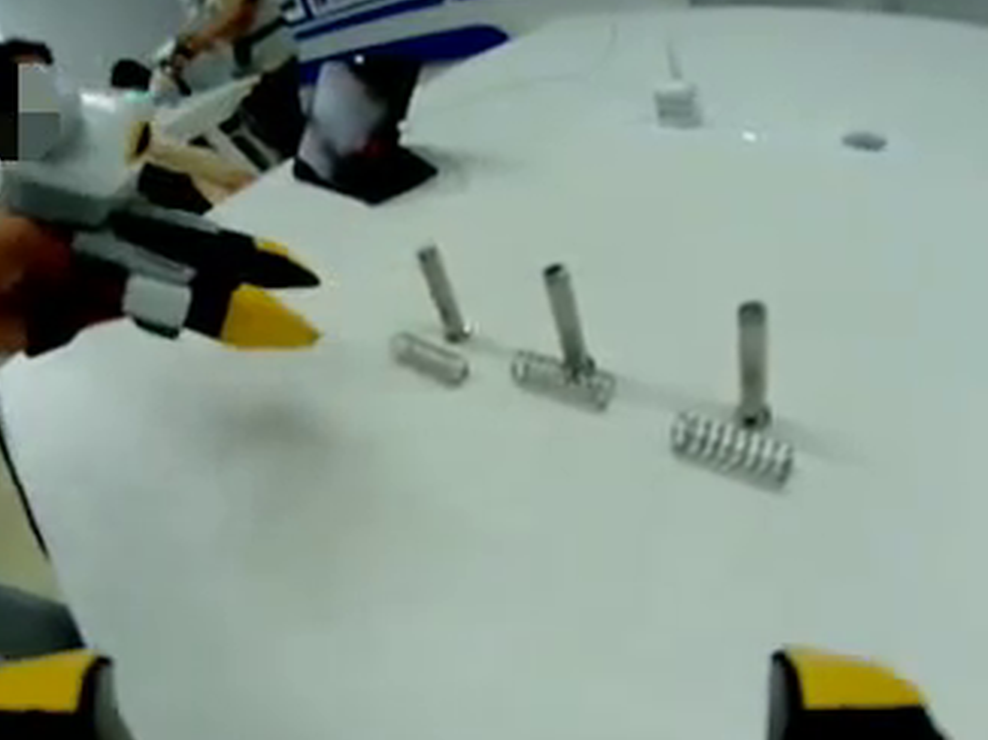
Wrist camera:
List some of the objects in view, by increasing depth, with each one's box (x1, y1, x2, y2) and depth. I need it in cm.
- metal spring: [670, 412, 794, 485], 23.9 cm
- metal rod: [736, 300, 770, 428], 24.1 cm
- metal spring: [509, 352, 615, 412], 28.8 cm
- metal rod: [542, 264, 594, 376], 30.2 cm
- metal spring: [391, 334, 470, 388], 35.1 cm
- metal rod: [418, 246, 470, 343], 35.5 cm
- small white box: [655, 79, 703, 127], 48.4 cm

